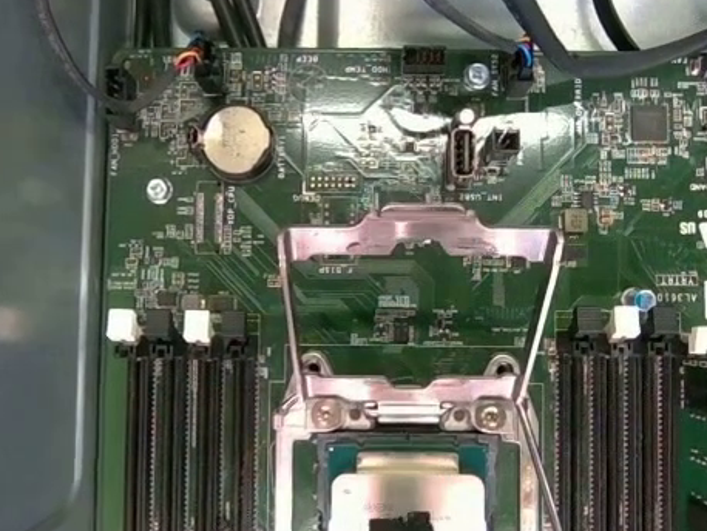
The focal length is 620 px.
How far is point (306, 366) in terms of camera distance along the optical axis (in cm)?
17.7

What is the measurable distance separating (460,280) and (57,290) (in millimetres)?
111

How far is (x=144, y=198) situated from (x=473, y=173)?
0.317ft

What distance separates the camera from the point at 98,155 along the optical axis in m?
0.183

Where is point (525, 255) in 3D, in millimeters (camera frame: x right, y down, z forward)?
(38, -2, 134)

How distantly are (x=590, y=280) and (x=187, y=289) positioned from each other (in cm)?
11.9

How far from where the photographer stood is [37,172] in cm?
15.3

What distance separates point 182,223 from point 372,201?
0.186 ft

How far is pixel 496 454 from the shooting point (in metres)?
0.171

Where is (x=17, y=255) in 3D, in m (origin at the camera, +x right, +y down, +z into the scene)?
(-0.078, -0.002, 0.144)

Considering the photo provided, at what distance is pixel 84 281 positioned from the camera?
0.175 metres

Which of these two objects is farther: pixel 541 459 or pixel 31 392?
pixel 541 459

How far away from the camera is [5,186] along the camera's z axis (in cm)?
13.9

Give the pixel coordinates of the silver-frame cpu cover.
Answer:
[417, 238]

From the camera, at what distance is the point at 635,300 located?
0.171m

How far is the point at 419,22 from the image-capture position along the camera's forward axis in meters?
0.201

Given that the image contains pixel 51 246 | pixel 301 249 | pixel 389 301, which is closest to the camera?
pixel 301 249
